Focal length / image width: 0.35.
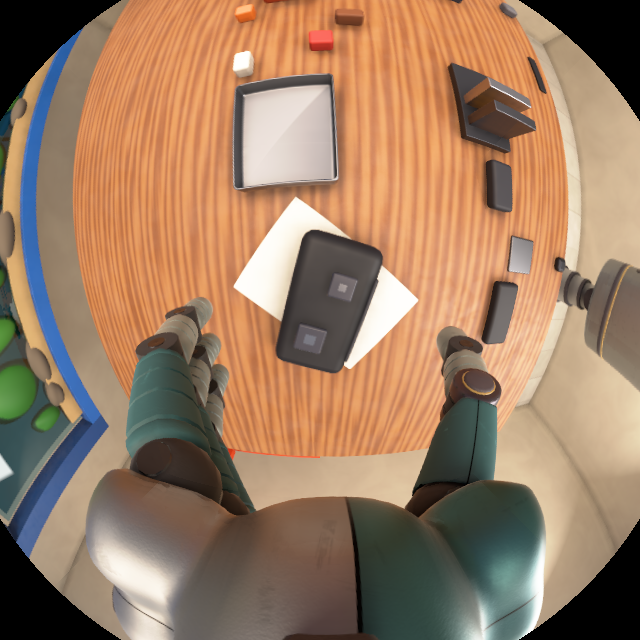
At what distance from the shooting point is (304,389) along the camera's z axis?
45.0cm

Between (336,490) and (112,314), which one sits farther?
(336,490)

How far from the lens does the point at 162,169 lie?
277mm

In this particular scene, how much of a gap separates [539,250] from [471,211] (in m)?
0.209

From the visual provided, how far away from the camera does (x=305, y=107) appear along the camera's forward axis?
0.785ft

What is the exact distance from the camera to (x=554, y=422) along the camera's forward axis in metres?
1.110

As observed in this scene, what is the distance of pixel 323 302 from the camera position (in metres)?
0.321

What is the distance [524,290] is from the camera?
1.115ft

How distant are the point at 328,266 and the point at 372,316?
0.414ft

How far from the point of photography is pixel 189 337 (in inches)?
5.12

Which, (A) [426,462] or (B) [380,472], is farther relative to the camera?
(B) [380,472]

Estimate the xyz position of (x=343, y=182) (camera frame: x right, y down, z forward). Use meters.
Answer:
(0.035, -0.204, 0.294)

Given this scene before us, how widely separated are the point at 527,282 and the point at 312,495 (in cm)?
151.5

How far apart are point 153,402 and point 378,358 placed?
393 mm

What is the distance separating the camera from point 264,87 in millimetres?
214

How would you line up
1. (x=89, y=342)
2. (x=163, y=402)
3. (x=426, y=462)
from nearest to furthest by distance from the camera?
(x=163, y=402)
(x=426, y=462)
(x=89, y=342)

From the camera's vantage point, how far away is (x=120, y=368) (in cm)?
47.2

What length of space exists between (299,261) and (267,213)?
9.9 centimetres

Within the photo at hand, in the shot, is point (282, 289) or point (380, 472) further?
point (380, 472)

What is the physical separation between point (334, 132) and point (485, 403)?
13.82 inches

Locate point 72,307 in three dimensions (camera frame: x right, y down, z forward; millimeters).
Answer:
(-1642, -83, 854)

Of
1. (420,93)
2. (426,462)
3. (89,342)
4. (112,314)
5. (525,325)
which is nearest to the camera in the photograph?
(426,462)

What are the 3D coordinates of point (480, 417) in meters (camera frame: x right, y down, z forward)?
(0.080, 0.049, 0.086)
